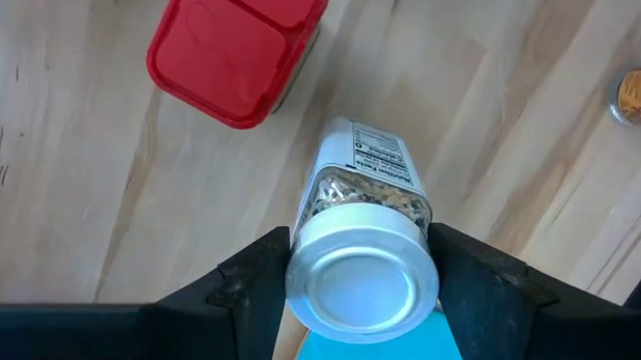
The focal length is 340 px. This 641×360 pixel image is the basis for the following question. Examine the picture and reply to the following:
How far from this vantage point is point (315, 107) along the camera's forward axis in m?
0.204

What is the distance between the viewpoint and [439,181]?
0.220 metres

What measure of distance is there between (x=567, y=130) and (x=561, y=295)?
201mm

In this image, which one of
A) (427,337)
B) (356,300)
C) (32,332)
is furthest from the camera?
(427,337)

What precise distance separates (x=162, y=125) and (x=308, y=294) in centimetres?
15.7

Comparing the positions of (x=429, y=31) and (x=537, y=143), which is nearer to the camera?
(x=429, y=31)

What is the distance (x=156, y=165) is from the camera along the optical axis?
0.210m

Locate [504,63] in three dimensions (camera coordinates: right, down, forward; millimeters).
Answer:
(112, -71, 202)

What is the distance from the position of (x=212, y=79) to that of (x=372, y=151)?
6.7cm

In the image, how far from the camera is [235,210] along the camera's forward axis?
0.220m

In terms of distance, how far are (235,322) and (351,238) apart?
0.039m

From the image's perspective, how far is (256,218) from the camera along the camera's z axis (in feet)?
0.729

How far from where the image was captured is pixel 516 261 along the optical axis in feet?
0.247

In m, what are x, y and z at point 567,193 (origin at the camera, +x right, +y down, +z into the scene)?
(0.169, 0.009, 0.226)

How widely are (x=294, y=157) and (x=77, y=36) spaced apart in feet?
0.458

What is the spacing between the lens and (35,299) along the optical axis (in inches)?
9.11

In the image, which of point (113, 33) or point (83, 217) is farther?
point (83, 217)

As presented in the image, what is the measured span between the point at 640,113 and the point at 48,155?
353mm

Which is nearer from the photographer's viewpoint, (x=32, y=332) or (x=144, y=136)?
(x=32, y=332)

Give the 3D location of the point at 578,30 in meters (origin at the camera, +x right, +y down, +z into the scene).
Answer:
(0.155, -0.090, 0.198)

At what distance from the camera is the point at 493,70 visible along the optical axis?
202 mm

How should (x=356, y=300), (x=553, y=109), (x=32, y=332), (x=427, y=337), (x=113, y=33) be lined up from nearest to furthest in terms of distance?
(x=32, y=332)
(x=356, y=300)
(x=113, y=33)
(x=553, y=109)
(x=427, y=337)

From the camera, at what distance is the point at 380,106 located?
206 mm
